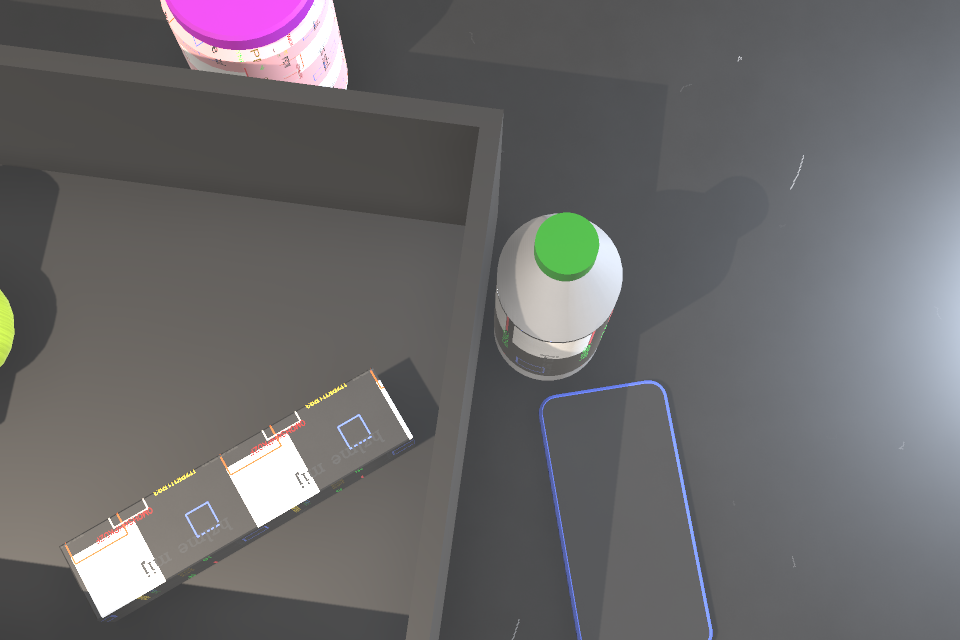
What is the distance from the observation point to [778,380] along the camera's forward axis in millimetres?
822

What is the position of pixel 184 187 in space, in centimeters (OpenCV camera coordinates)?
(-17.7, -7.9, 84.1)

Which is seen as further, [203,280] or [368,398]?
[203,280]

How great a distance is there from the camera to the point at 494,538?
800 mm

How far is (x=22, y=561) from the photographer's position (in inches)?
31.22

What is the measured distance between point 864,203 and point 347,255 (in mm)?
312

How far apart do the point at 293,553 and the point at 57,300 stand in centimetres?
20.5

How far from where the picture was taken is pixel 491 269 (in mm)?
836

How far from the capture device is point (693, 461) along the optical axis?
0.811m

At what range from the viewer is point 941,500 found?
80.6 cm

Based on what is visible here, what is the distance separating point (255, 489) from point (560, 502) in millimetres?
171

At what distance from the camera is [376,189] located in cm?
79.3

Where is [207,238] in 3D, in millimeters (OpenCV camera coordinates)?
(-162, -49, 836)

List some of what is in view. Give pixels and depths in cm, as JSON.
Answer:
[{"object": "bottle", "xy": [555, 295], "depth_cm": 67.8}]

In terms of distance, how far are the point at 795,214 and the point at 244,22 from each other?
348 mm

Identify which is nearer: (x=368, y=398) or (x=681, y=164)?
(x=368, y=398)

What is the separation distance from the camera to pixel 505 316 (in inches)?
28.61
